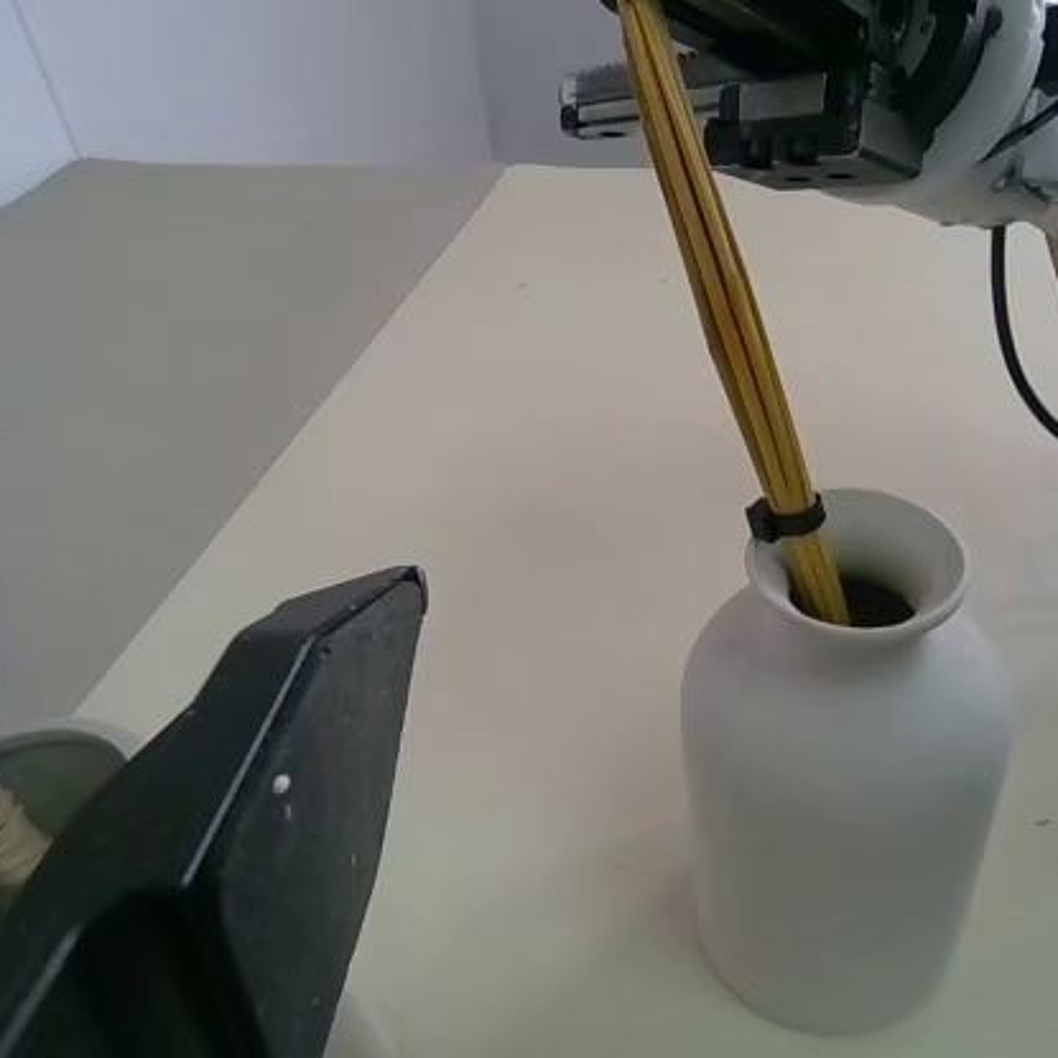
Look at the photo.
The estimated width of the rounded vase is 7cm.
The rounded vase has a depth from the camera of 21cm.
